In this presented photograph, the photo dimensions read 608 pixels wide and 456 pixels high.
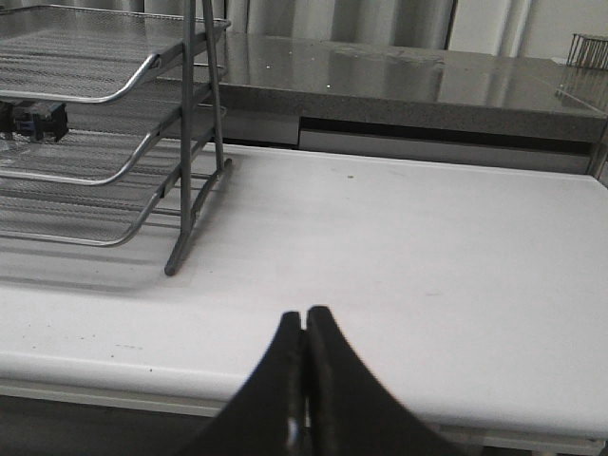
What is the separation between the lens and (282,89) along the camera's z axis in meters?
0.709

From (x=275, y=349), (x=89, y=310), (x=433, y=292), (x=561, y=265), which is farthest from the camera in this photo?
(x=561, y=265)

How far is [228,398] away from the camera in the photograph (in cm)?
33.1

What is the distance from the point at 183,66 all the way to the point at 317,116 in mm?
314

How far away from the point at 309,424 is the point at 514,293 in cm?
41.3

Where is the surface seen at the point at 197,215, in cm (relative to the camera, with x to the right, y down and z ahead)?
(-11.4, -0.2, 51.1)

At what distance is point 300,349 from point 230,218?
1.485ft

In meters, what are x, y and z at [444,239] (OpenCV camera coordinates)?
(0.161, 0.026, 0.529)

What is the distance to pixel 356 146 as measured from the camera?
741 millimetres

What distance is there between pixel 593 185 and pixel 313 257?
1.604ft

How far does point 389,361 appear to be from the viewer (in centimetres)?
35.9

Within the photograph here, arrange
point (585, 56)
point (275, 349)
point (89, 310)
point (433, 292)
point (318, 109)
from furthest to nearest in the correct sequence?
point (585, 56)
point (318, 109)
point (433, 292)
point (89, 310)
point (275, 349)

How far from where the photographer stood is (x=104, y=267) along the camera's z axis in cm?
43.5

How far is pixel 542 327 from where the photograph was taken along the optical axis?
40.8 cm

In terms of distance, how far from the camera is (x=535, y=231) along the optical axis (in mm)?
564

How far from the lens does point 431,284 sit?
17.74 inches

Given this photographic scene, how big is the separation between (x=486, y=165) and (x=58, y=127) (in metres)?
0.600

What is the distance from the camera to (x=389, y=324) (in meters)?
0.396

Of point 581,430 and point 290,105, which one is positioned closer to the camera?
point 581,430

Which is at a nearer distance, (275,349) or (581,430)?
(275,349)

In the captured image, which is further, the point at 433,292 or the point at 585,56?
the point at 585,56

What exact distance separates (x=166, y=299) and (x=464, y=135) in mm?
536

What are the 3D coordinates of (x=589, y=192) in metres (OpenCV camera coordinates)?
(0.417, -0.036, 0.682)
